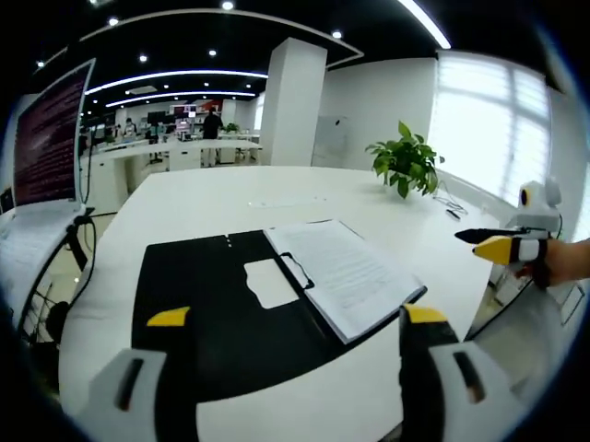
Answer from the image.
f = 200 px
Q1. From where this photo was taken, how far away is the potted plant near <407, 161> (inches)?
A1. Roughly 30.3in from the viewpoint.

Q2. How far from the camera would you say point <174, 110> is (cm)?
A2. It's about 352.3cm away.

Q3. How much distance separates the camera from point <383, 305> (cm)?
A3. I'd estimate 25.6cm.

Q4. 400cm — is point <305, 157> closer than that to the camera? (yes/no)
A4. yes

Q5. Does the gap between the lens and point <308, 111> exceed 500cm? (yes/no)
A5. no

